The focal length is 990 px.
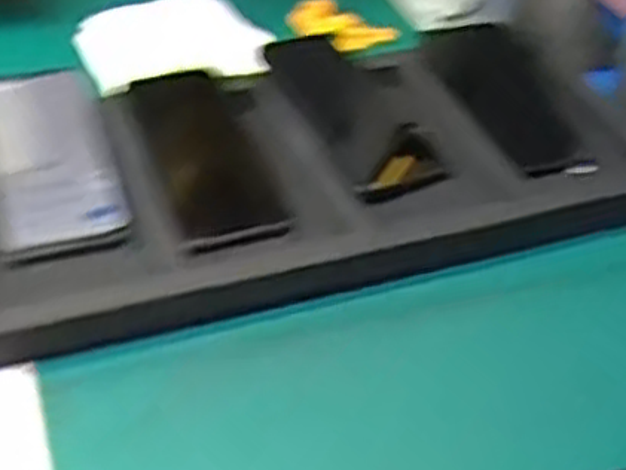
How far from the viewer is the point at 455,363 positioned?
0.624 metres

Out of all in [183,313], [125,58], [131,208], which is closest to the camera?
[183,313]

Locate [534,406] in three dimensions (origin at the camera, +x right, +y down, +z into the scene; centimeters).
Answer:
(14.2, 11.0, 62.5)

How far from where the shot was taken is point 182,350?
57.8 centimetres

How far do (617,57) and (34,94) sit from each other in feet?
1.695

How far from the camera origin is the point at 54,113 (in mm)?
689

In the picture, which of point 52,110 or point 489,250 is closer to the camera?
point 489,250

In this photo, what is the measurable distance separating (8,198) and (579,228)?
14.44 inches

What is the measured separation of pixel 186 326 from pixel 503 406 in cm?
20.9

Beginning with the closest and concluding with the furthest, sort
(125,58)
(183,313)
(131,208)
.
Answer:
(183,313) < (131,208) < (125,58)

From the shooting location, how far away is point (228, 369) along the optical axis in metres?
0.592

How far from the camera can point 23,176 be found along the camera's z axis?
25.50 inches

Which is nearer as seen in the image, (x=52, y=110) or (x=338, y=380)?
(x=338, y=380)

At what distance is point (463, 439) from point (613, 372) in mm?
104

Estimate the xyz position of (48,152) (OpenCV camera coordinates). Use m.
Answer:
(-0.178, -0.055, 0.672)

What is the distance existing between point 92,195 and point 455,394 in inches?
10.47

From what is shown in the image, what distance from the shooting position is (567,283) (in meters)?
0.599

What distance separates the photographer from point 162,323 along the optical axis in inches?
22.35

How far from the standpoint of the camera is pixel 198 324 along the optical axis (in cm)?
58.4

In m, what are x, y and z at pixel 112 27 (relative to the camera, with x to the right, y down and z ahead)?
(-0.170, -0.176, 0.846)

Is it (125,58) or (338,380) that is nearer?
(338,380)

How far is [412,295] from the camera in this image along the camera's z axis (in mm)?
614

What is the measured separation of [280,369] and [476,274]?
5.30 inches
